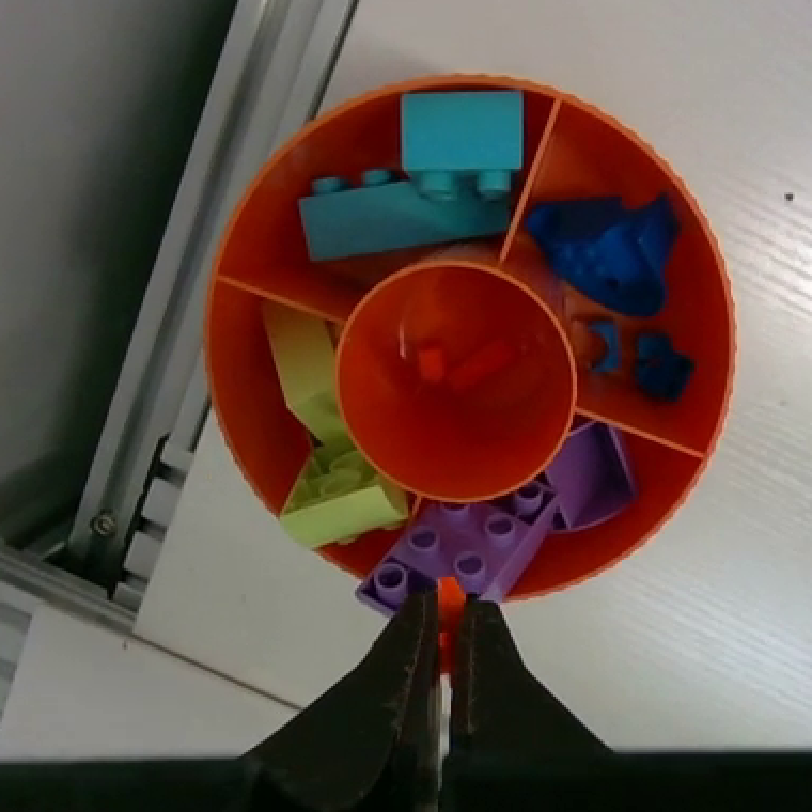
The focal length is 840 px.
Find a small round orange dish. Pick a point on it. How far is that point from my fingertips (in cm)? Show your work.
Where the fingertips would meet: pixel (455, 614), depth: about 14.9 cm
Small round orange dish: pixel (464, 357), depth: about 28.9 cm
Ahead = object depth - fingertip depth = 28.9 - 14.9 = 14.0 cm
Right of the fingertips: about -0.3 cm
Down from the fingertips: about -7.1 cm
Distance = sqrt(ahead^2 + right^2 + down^2) = sqrt(14.0^2 + (-0.3)^2 + (-7.1)^2) = 15.7 cm
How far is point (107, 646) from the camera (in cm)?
37.6
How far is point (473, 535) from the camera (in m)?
0.244
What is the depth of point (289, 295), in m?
0.229
